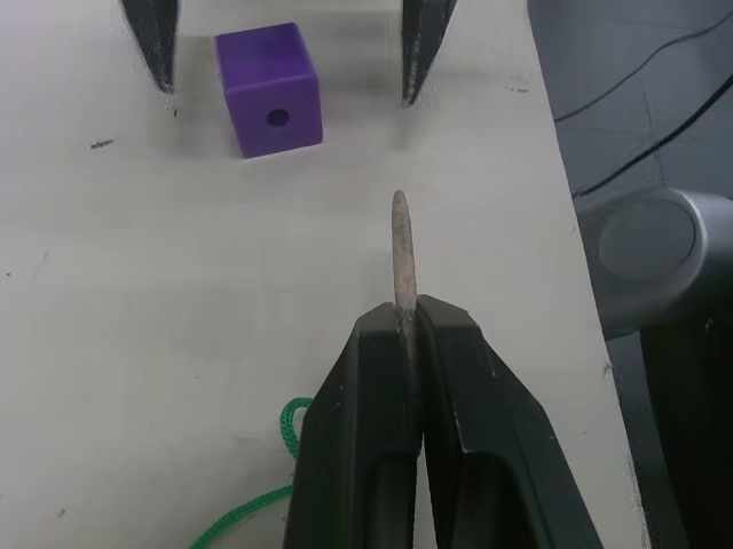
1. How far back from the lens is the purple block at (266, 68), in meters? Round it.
The camera is 0.13 m from the purple block at (266, 68).
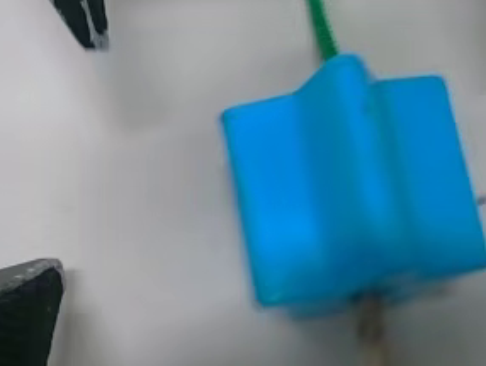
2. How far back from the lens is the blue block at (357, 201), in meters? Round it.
The camera is 0.08 m from the blue block at (357, 201).
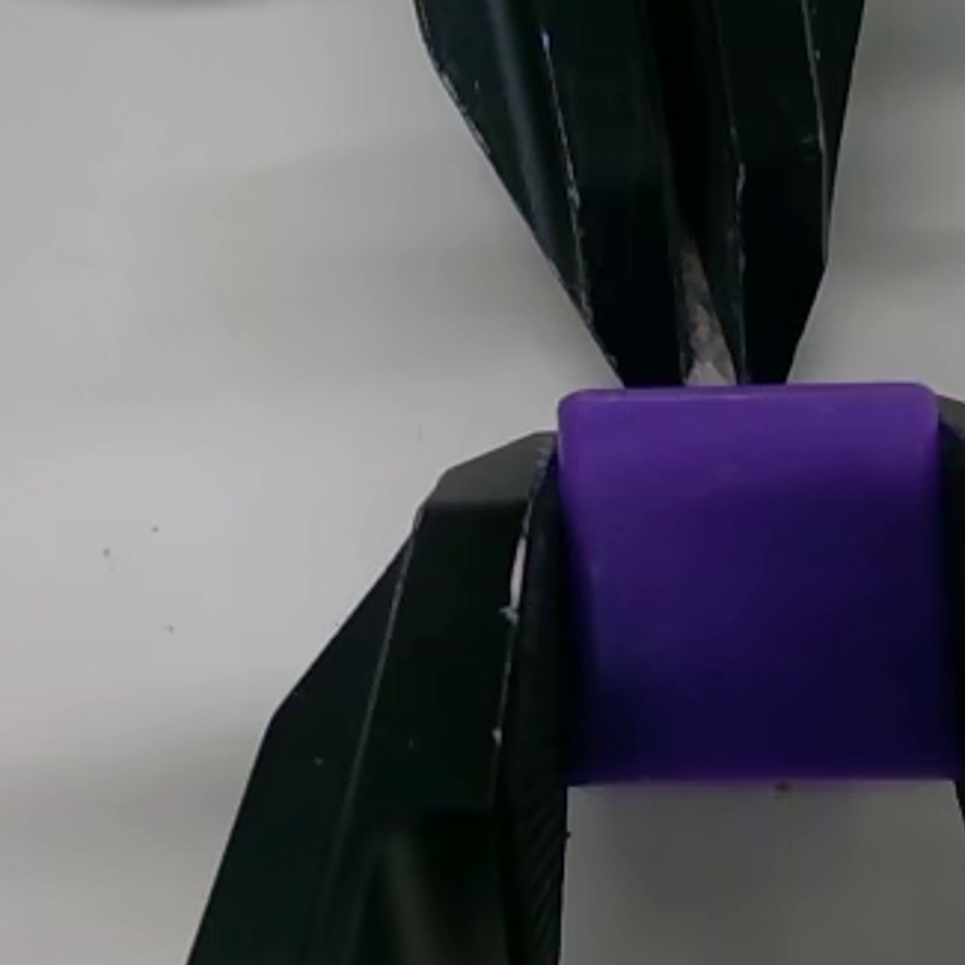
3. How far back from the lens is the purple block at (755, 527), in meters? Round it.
The camera is 0.08 m from the purple block at (755, 527).
